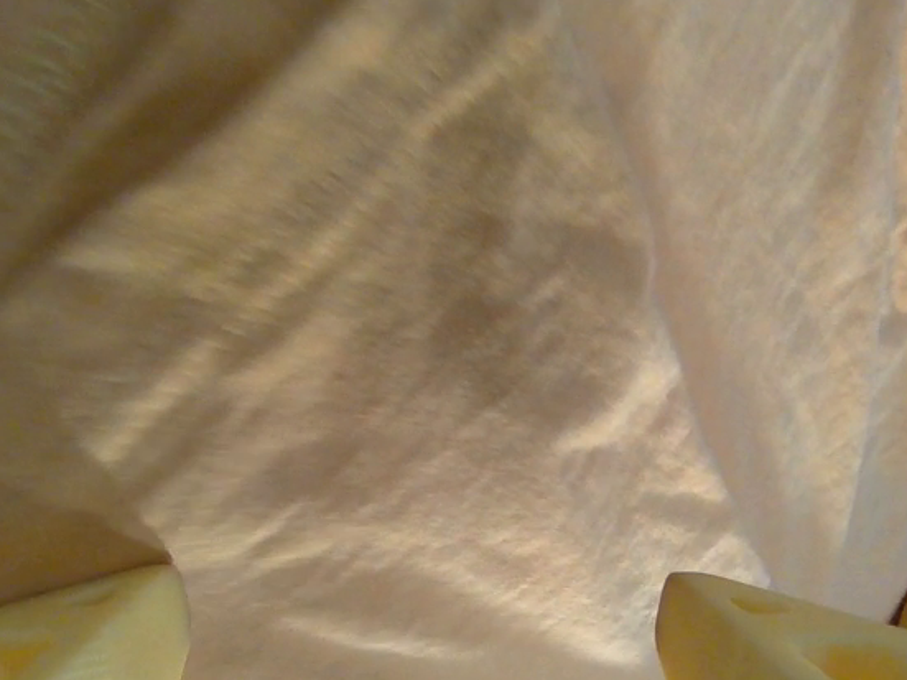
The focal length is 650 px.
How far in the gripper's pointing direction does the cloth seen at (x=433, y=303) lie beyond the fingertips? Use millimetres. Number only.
34

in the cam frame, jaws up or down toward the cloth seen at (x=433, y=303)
up

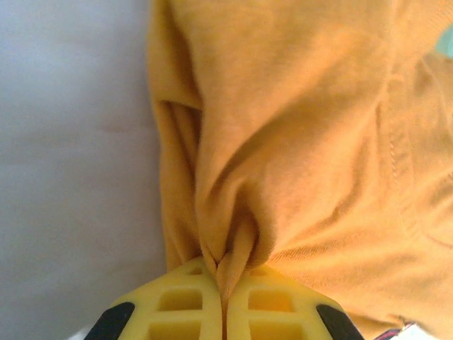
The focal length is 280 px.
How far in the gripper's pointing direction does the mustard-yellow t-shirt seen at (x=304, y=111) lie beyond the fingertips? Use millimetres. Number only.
46

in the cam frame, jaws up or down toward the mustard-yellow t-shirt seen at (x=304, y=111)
up

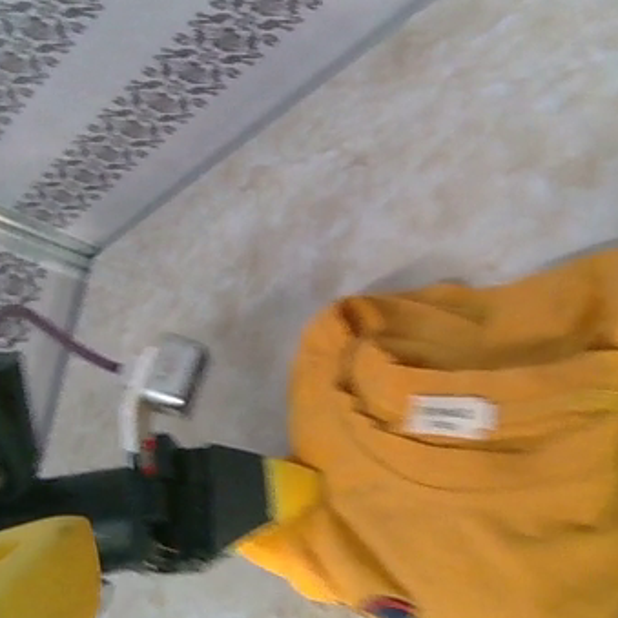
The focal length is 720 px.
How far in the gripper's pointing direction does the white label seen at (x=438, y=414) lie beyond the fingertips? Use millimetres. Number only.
189

